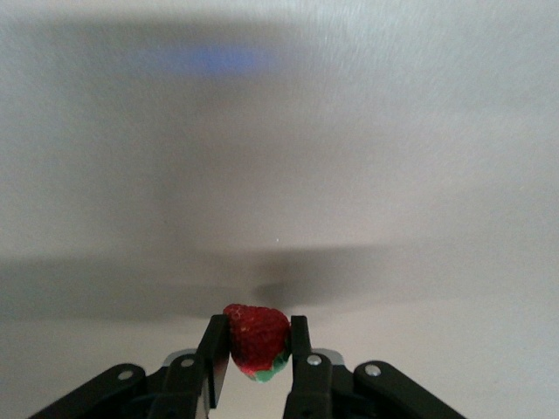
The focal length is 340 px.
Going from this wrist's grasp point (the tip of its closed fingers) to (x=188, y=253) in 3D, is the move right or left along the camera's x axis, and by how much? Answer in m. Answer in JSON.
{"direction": "left", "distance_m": 0.035}

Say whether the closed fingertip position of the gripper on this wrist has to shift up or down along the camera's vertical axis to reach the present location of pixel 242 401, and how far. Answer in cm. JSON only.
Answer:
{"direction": "down", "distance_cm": 6.4}

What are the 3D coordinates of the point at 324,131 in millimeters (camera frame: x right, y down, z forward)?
(18, -34, 144)

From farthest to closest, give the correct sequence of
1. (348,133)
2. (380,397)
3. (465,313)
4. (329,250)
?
(465,313) → (329,250) → (348,133) → (380,397)

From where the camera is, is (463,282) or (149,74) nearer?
(149,74)

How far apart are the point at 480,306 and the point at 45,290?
0.780 feet

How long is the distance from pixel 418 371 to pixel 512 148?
5.83 inches

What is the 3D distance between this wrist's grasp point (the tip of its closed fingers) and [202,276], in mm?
41

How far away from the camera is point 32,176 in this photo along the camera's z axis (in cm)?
14.4

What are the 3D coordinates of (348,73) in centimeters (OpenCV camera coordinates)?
(2.6, -5.5, 13.5)

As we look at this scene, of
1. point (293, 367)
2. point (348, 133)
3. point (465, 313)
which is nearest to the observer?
point (293, 367)

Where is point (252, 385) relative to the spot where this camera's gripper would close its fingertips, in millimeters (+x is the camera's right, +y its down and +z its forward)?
(-7, 50, 47)

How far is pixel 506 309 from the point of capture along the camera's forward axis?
0.198 meters

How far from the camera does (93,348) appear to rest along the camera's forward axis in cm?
18.9

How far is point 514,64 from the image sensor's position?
0.137m

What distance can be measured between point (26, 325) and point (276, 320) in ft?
0.445

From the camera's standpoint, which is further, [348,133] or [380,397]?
[348,133]

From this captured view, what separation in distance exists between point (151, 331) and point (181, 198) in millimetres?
84

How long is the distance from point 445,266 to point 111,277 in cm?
17.4

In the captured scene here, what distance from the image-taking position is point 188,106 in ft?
0.446

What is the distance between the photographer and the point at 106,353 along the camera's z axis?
0.191 metres

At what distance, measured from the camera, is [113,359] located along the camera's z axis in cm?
19.3

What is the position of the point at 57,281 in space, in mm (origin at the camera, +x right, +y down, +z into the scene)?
(-112, 35, 168)

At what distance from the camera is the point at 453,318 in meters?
0.198

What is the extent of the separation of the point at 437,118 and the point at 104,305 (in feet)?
0.611

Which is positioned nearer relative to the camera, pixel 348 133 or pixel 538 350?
pixel 348 133

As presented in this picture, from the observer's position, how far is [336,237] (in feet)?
0.550
